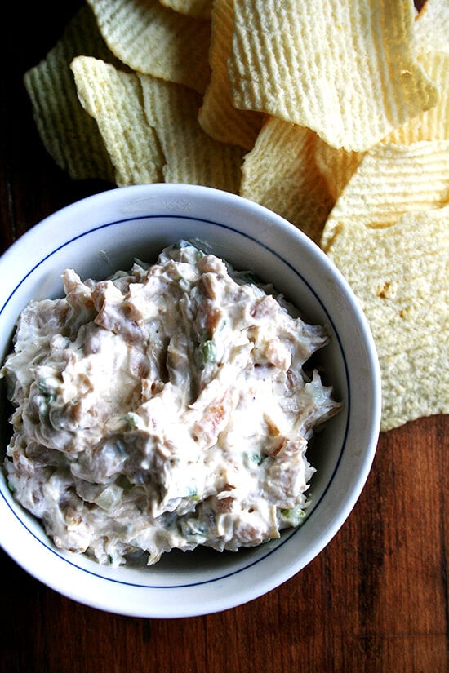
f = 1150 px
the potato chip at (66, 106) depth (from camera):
31.9 cm
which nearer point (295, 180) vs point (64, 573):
Point (64, 573)
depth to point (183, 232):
28.9 cm
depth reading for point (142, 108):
31.2 cm
